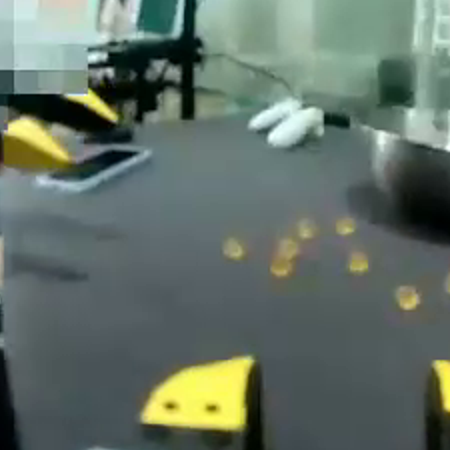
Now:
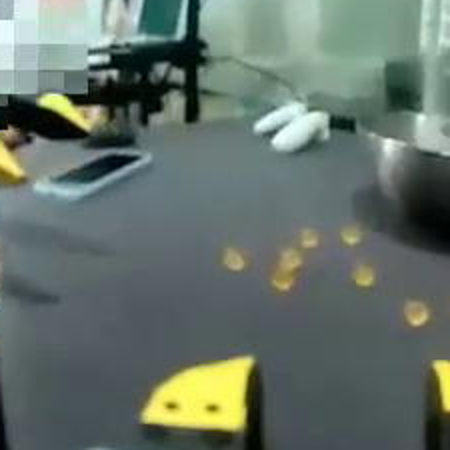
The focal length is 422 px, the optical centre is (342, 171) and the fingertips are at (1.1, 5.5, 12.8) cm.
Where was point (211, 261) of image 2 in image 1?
[211, 251]
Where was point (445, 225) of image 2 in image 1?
[436, 215]
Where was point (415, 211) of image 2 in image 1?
[407, 202]
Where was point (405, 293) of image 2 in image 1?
[398, 280]
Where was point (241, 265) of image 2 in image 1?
[240, 253]
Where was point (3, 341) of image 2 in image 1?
[8, 333]
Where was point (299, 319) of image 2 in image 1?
[297, 307]
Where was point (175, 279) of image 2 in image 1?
[177, 268]
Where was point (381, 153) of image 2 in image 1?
[374, 146]
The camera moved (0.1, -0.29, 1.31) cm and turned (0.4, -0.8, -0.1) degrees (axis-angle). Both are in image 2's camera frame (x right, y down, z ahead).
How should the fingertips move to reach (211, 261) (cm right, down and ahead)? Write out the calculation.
Same point in image 1: (211, 251)
Lens distortion: small
Corrected for the turn = (211, 251) rotated by (-0.4, 0.8, 0.1) degrees = (217, 253)
Parallax in y = 253 - 261 = -8 px, too small to triangulate
Depth ≈ 30.8 cm
Right of the camera ≈ -10.1 cm
Down from the camera ≈ 6.9 cm
Offset = (right, down, depth) - fingertips = (-10.1, 6.9, 30.8) - (1.1, 5.5, 12.8) = (-11.2, 1.4, 18.0) cm
Between the fingers? no
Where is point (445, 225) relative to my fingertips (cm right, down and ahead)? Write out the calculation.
Same point in image 1: (436, 215)
Lens distortion: small
Corrected for the turn = (436, 215) rotated by (-0.4, 0.8, 0.1) degrees = (442, 218)
Parallax in y = 218 - 225 = -7 px, too small to triangulate
Depth ≈ 36.1 cm
Right of the camera ≈ 9.0 cm
Down from the camera ≈ 4.7 cm
Offset = (right, down, depth) - fingertips = (9.0, 4.7, 36.1) - (1.1, 5.5, 12.8) = (7.9, -0.8, 23.3) cm
Between the fingers? no
